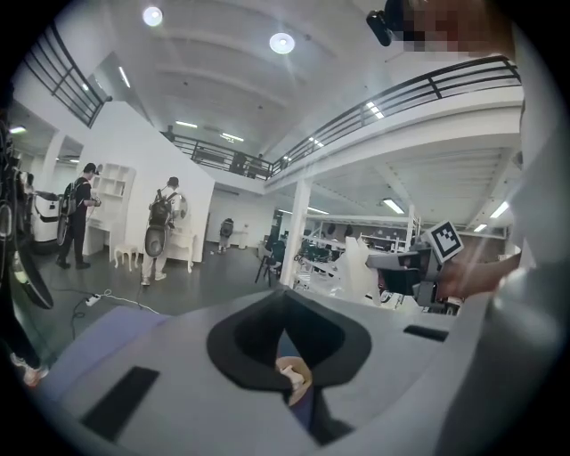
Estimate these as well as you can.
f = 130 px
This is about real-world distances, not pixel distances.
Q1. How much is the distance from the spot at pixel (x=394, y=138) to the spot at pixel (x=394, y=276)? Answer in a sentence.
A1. Measured in 3D, the distance from the spot at pixel (x=394, y=138) to the spot at pixel (x=394, y=276) is 6ft.

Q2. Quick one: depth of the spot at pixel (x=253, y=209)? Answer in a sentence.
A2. Along the camera's viewing axis, the spot at pixel (x=253, y=209) is 18ft out.

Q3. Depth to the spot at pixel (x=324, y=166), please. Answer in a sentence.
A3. From the lens, the spot at pixel (x=324, y=166) is about 7ft away.

